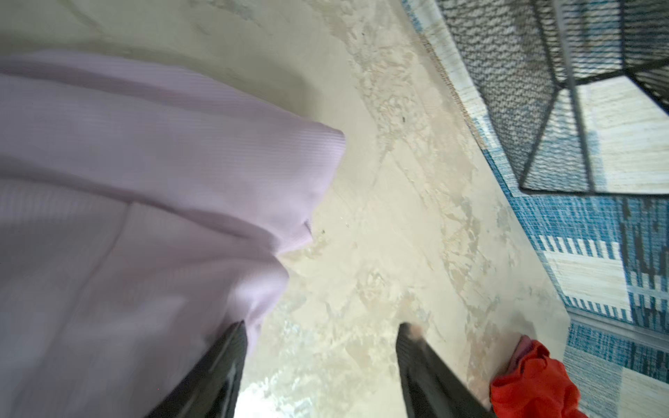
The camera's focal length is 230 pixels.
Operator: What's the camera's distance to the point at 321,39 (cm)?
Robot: ~18.3 cm.
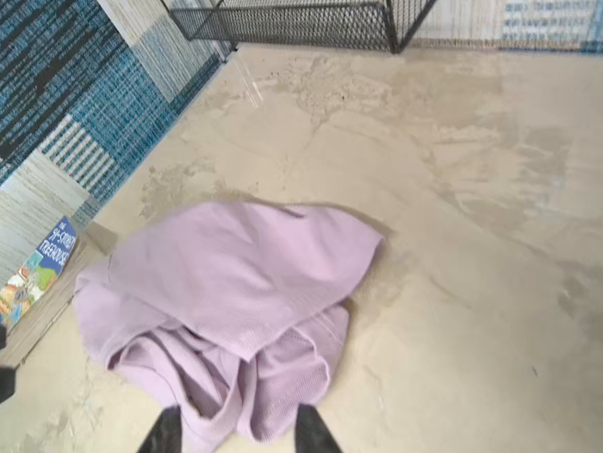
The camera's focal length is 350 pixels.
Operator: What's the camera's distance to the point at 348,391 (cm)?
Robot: ~26.6 cm.
